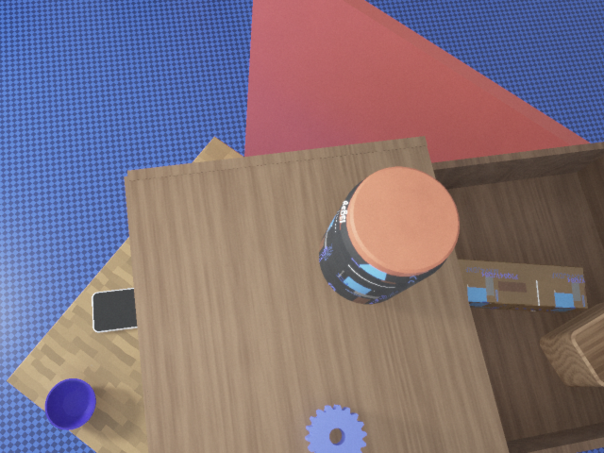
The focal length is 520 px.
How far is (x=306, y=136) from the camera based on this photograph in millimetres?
1137

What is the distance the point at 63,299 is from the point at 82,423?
85.5cm

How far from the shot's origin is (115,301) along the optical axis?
946mm

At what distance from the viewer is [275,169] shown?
19.68 inches

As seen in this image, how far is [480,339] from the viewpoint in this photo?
581mm

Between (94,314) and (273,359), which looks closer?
(273,359)

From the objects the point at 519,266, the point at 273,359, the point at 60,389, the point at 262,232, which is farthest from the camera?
the point at 60,389

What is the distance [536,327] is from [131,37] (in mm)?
1793

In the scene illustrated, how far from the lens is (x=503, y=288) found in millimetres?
561

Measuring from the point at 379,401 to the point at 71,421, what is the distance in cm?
65.3

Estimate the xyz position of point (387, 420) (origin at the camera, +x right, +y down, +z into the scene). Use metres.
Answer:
(0.072, 0.163, 0.445)

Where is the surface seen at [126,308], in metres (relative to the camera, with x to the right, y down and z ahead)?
(-0.321, 0.149, 0.945)

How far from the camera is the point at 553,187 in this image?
0.648m

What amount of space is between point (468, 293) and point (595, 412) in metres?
0.190

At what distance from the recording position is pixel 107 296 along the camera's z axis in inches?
37.26

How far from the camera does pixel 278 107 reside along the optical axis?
3.620 feet

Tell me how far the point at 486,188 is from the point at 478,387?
26.2 centimetres

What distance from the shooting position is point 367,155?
0.517 m

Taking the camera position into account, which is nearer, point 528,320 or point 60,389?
point 528,320

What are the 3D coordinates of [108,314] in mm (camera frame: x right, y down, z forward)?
(-353, 160, 937)

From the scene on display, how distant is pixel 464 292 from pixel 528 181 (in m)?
0.232

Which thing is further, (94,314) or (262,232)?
(94,314)

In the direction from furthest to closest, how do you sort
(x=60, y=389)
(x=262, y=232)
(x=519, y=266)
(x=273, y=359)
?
(x=60, y=389)
(x=519, y=266)
(x=262, y=232)
(x=273, y=359)
